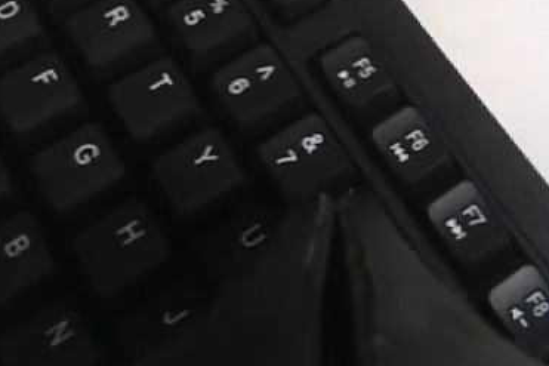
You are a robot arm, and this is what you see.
Is the keyboard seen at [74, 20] sitting left or right of the fingertips? Return JSON. Answer: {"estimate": "left"}
How much reach is still needed along the approach axis to get level with the keyboard in cm? Return JSON. Answer: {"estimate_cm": 5.0}
My camera shows the keyboard; should I move up or down in this frame to point straight at it? Return JSON. Answer: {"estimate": "up"}
